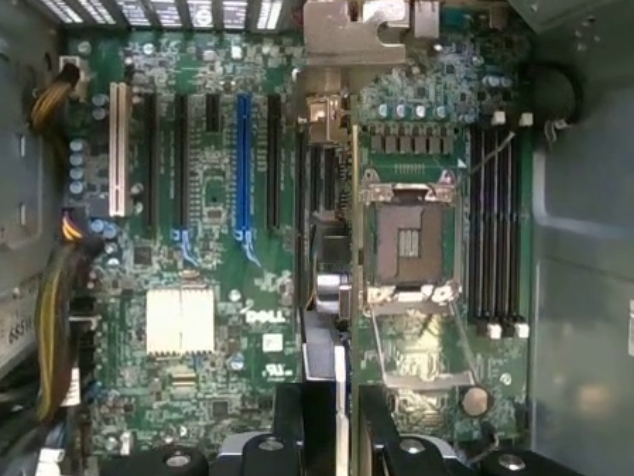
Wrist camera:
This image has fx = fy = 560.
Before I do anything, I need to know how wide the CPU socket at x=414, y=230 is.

7 cm

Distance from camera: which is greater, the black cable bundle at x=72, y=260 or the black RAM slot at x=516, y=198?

the black RAM slot

